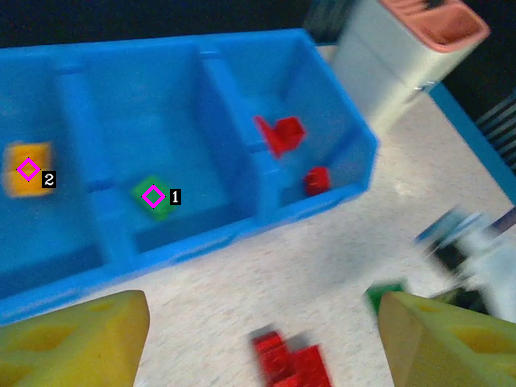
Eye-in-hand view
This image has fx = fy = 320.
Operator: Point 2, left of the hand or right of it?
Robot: With the gripper as reference, point 2 sits to the left.
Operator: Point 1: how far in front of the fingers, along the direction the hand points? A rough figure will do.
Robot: Looking down the gripper's axis, the fingertips are behind point 1 by 24 cm.
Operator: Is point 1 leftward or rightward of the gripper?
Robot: To center on point 1, the arm must translate left.
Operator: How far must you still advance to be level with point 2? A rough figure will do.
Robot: Depth-wise, along the approach, point 2 lies in front of the fingers by 22 cm.
